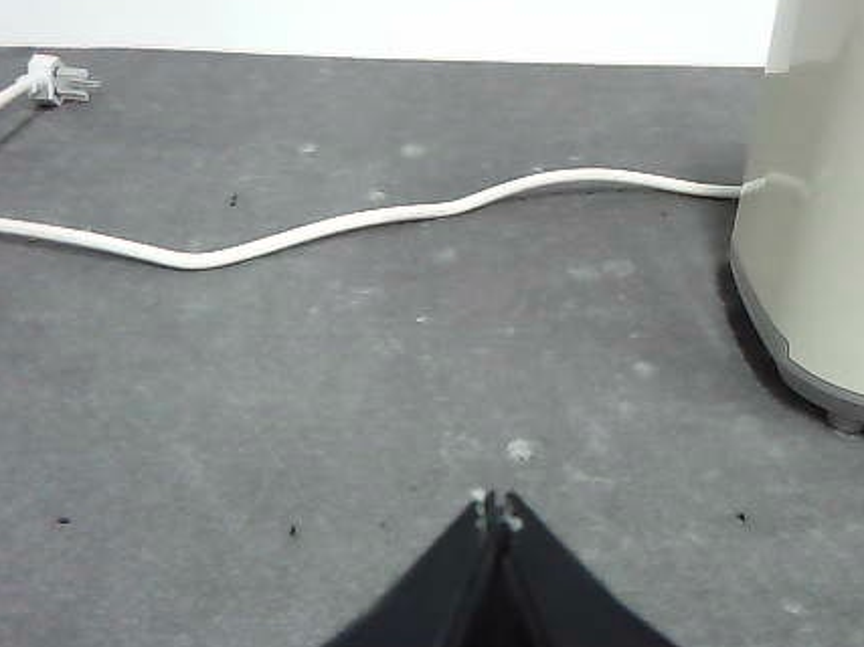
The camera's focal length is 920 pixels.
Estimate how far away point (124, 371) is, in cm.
36.1
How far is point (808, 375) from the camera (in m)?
0.34
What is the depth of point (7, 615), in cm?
26.1
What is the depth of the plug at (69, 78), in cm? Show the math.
Actual span ≈ 4.4 cm
Edge pixels: (31, 78), (96, 78)
Span in pixels = 96 − 31 = 65 px
Distance from the camera = focal length × actual span ÷ span in pixels = 920 × 4.4 ÷ 65 = 62.3 cm
